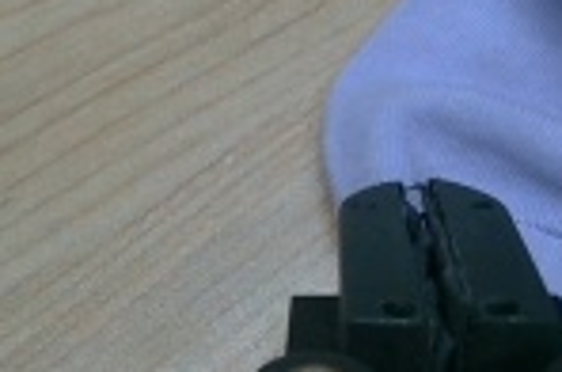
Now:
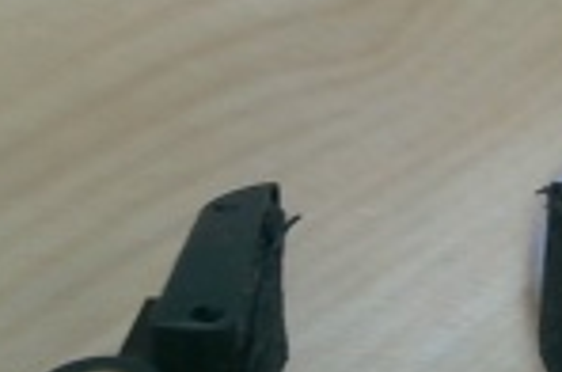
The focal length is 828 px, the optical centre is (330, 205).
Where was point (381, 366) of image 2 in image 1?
[128, 294]
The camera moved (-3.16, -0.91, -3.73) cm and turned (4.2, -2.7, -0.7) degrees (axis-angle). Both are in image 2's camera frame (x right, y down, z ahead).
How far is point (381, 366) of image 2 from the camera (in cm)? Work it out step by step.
In image 1: (128, 294)
Lens distortion: small
Corrected for the turn = (128, 294) rotated by (-4.2, 2.7, 0.7) degrees = (166, 353)
Shift in x = 166 − 381 = -215 px
Pixels from centre = 166 − 330 = -164 px
Depth = (focal length × move right − pixels from centre × move ahead) ÷ shift = (828 × (-3.16) − (-164) × (-3.73)) ÷ (-215) = (-2616.48 − 611.72) ÷ (-215) = -3228.2 ÷ (-215) = 15.0 cm
